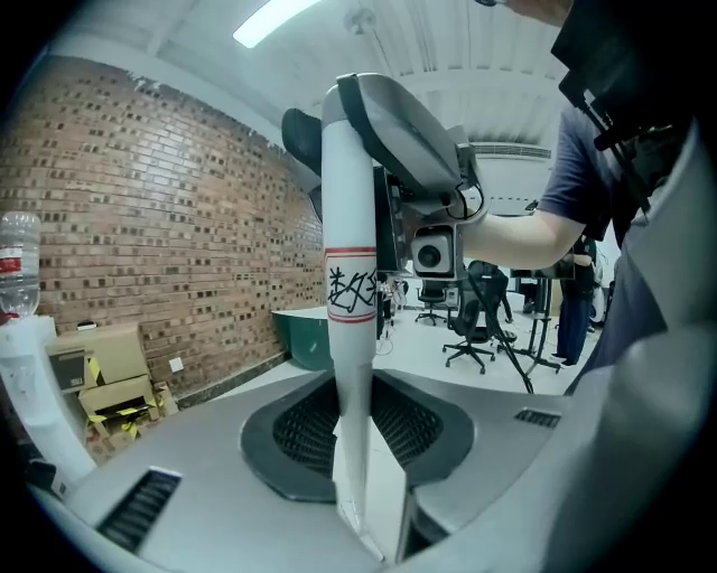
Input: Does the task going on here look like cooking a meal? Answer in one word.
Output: No
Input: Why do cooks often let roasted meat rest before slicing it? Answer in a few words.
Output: To keep the juices in
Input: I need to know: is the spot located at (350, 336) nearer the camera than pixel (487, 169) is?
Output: yes
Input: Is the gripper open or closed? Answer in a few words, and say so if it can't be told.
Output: Can't tell from this view
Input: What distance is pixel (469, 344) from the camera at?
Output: approximately 169 centimeters
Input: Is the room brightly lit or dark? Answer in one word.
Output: Bright
